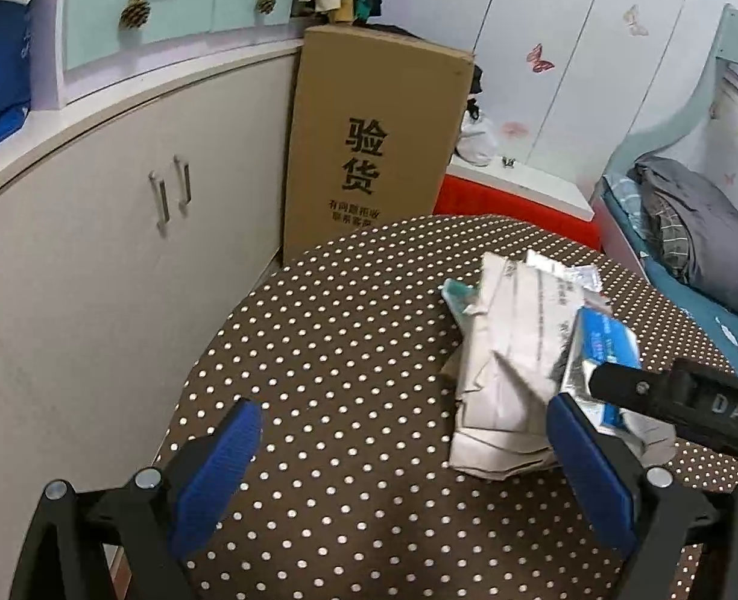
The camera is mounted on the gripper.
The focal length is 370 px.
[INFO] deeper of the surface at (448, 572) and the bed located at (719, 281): the bed located at (719, 281)
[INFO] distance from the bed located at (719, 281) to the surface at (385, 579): 147.8 centimeters
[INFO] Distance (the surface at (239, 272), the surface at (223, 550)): 89.8 centimeters
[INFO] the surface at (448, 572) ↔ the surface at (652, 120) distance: 187.1 centimeters
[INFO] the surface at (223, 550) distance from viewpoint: 13.5 centimeters
